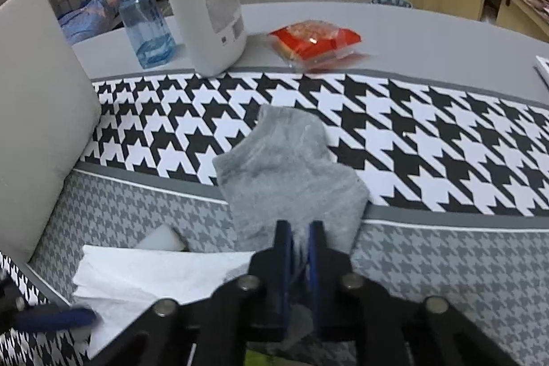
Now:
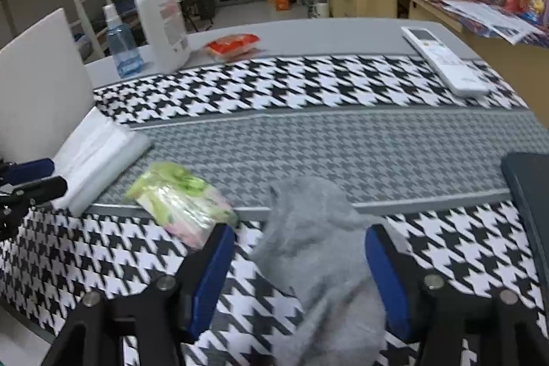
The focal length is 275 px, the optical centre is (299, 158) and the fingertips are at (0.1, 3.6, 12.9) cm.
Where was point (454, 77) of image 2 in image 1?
out of view
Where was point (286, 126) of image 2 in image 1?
[422, 251]
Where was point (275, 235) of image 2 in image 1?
out of view
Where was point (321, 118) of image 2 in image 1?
[473, 241]
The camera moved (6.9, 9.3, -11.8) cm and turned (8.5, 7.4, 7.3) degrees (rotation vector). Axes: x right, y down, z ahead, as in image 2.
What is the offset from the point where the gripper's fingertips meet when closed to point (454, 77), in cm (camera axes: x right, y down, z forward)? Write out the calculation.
Match in image 1: out of view, so can't triangulate
Estimated depth ≈ 26.7 cm
Right of the camera ≈ 17.8 cm
Down from the camera ≈ -9.2 cm
From the fingertips = (right, down, depth) - fingertips = (17.8, -9.2, 26.7) - (0.1, 3.6, 12.9) = (17.7, -12.8, 13.8) cm
Between the fingers? no
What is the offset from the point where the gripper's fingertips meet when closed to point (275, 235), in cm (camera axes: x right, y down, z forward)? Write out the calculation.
Match in image 1: out of view, so can't triangulate
Estimated depth ≈ 15.8 cm
Right of the camera ≈ -1.4 cm
Down from the camera ≈ 4.6 cm
From the fingertips = (right, down, depth) - fingertips = (-1.4, 4.6, 15.8) - (0.1, 3.6, 12.9) = (-1.5, 1.0, 2.9) cm
Between the fingers? no
